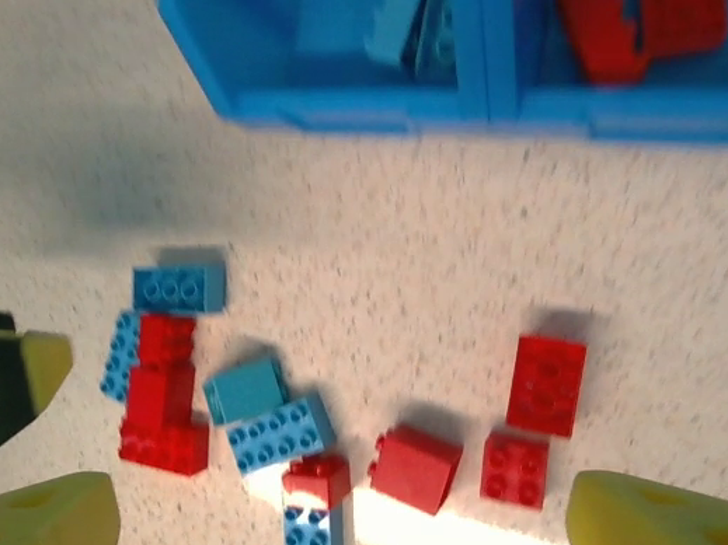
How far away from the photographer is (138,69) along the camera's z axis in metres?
0.41

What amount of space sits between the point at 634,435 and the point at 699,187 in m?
0.13

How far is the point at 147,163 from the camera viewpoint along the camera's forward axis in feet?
1.31

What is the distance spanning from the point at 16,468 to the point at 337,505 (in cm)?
30.4

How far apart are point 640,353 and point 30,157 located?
470 mm

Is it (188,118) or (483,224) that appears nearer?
(483,224)

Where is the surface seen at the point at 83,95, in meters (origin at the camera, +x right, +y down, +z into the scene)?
(-0.222, -0.140, 0.426)

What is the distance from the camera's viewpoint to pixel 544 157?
11.90 inches

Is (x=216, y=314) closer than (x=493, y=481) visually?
No

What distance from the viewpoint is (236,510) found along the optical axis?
0.36 m

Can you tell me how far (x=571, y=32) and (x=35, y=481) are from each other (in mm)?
499

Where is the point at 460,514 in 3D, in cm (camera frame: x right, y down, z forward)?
(5.5, 13.9, 31.0)

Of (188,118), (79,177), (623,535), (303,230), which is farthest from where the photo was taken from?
(79,177)

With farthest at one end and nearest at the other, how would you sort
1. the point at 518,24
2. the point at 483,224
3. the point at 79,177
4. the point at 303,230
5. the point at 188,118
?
the point at 79,177 > the point at 188,118 > the point at 303,230 > the point at 483,224 > the point at 518,24

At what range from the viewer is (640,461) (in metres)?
0.28

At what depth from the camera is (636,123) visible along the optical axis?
24.3 centimetres

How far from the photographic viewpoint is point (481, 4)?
0.21 metres

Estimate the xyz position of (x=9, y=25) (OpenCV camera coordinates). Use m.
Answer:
(-0.306, -0.213, 0.460)

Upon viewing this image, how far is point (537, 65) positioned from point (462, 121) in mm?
55

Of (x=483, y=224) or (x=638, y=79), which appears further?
(x=483, y=224)

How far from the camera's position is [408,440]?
0.977ft

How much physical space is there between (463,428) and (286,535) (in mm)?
125

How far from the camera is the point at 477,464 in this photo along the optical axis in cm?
30.8
